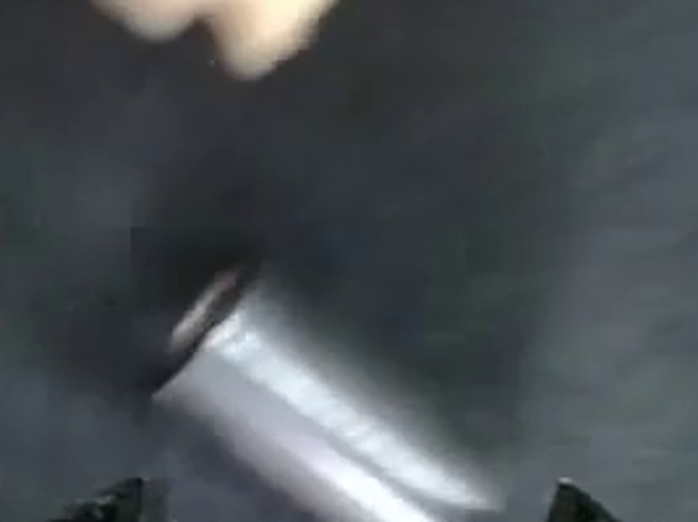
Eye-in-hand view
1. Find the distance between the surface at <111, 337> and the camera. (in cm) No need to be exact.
13 centimeters
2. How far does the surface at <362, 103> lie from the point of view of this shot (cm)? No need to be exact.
12 centimeters
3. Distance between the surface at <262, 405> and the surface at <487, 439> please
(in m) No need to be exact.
0.03 meters
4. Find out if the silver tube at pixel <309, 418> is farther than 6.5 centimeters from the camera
Yep
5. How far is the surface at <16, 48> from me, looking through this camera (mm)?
119 millimeters
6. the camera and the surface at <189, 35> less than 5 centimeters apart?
Nope
